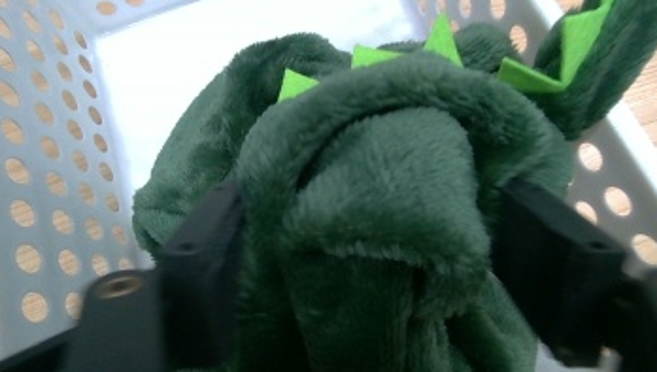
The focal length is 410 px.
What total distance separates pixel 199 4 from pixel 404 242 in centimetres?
19.0

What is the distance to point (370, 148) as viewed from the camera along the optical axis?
7.5cm

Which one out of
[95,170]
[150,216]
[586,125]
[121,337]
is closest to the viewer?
[121,337]

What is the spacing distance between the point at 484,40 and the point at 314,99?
63 millimetres

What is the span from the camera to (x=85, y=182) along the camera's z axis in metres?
0.156

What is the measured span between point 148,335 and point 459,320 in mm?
81

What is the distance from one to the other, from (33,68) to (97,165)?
42 millimetres

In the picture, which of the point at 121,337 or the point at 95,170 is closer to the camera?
the point at 121,337

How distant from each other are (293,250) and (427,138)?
3.2cm

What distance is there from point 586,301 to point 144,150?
0.180 m

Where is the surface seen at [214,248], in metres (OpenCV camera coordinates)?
(-0.019, 0.010, 0.068)

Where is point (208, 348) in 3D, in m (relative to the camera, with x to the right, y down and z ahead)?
(-0.020, 0.027, 0.067)

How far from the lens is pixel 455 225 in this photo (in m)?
0.069

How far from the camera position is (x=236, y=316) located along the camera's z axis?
7.2cm

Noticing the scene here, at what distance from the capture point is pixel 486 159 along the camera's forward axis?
0.254 ft

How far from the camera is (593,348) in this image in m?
0.070

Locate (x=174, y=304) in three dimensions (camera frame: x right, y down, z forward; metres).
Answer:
(-0.024, 0.019, 0.065)

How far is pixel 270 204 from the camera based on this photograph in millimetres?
70

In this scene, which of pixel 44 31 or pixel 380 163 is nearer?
pixel 380 163

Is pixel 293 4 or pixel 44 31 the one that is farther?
pixel 293 4

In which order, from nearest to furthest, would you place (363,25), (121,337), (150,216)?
1. (121,337)
2. (150,216)
3. (363,25)

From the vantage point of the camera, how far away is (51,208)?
133 mm

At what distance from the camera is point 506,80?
9.3cm
